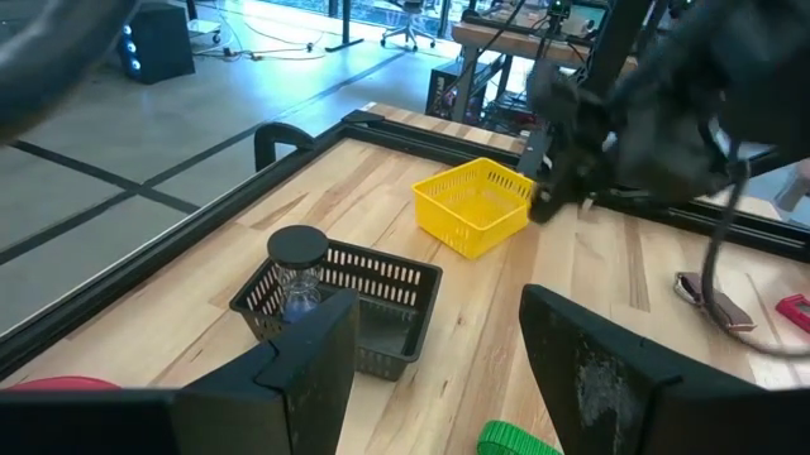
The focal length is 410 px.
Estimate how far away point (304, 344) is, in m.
0.072
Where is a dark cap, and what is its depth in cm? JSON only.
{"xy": [299, 242], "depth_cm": 31.7}
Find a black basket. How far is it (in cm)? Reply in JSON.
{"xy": [395, 282], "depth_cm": 39.8}
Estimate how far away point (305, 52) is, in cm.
415.2
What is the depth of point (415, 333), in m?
0.348
